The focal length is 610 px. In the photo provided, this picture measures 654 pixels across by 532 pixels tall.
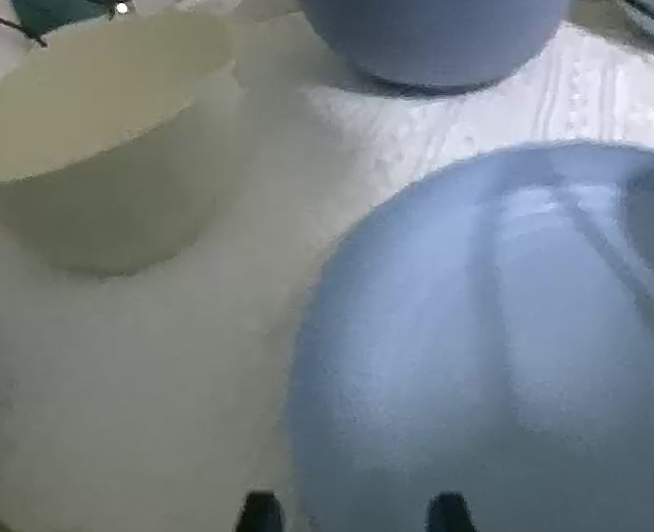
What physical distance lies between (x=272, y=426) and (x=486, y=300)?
75 mm

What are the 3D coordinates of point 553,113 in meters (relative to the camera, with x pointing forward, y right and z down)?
(0.270, 0.106, -0.075)

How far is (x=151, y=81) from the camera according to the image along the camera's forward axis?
0.259 m

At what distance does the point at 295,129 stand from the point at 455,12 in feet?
0.303

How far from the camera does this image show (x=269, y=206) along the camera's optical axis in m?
0.242

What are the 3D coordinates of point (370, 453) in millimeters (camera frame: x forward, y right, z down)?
(149, 11, 47)

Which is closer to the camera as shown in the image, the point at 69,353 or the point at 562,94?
the point at 69,353

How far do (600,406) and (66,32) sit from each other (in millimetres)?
442

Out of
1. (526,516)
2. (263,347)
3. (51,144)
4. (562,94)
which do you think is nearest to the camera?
(526,516)

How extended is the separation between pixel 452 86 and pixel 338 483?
220 millimetres

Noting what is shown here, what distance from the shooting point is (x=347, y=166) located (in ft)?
0.834

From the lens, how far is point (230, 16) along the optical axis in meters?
0.378

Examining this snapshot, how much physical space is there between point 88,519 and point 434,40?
22.2cm

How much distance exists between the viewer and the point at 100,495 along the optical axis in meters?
0.160

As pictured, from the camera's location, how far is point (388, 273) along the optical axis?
18.1cm

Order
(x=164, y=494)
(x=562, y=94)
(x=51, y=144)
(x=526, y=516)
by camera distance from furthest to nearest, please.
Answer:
(x=562, y=94)
(x=51, y=144)
(x=164, y=494)
(x=526, y=516)

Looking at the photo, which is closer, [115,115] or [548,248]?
[548,248]

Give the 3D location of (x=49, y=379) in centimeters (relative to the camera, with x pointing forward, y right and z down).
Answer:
(19.4, -9.7, 3.7)

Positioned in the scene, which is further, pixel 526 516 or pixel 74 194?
pixel 74 194

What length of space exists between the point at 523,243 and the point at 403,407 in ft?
0.244

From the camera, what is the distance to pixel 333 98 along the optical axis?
297 mm

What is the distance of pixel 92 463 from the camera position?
0.169 m

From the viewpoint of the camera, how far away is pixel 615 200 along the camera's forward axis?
0.201 metres
